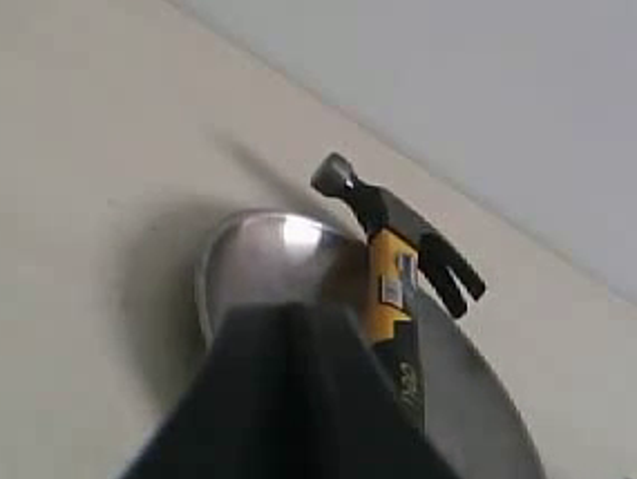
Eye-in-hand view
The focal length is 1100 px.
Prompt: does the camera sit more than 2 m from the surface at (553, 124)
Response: No.

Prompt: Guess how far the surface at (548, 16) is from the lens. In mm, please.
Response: 686

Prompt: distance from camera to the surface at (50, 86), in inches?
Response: 20.5

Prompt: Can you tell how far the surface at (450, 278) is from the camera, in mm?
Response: 596

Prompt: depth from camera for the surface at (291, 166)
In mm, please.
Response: 629

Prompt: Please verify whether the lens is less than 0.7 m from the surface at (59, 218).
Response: Yes.

